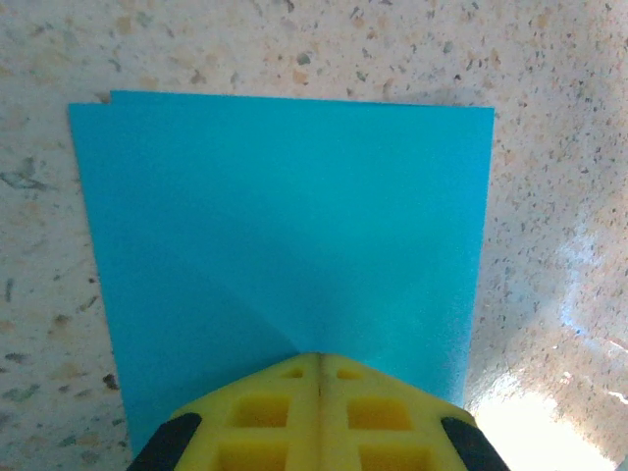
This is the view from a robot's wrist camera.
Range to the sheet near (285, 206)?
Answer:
3.2 inches
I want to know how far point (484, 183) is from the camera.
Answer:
4.4 inches
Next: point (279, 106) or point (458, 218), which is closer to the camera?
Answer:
point (279, 106)
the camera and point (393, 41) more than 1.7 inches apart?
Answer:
yes
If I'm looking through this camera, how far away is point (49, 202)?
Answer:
2.3 inches
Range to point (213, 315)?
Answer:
3.1 inches
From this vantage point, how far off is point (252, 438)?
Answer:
2.3 inches
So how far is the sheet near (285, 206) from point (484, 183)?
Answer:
2.6 inches
